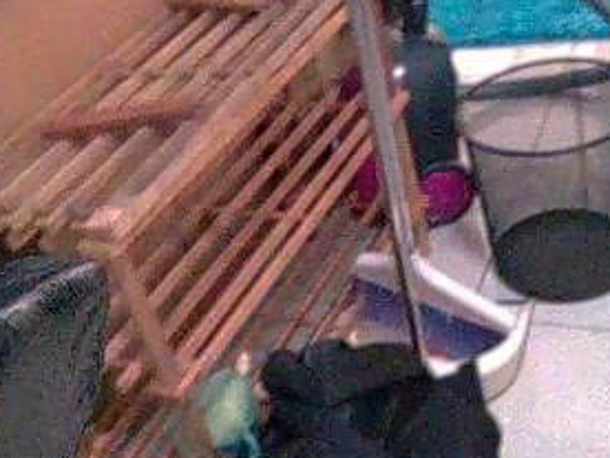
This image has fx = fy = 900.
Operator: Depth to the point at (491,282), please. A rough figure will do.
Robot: Roughly 128 centimeters.
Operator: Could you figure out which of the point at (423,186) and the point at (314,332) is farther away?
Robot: The point at (423,186).
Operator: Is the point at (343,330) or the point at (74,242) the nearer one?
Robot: The point at (74,242).
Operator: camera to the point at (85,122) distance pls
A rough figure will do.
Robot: Roughly 92 centimeters.
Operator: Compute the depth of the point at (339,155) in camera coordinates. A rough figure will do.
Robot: Roughly 112 centimeters.
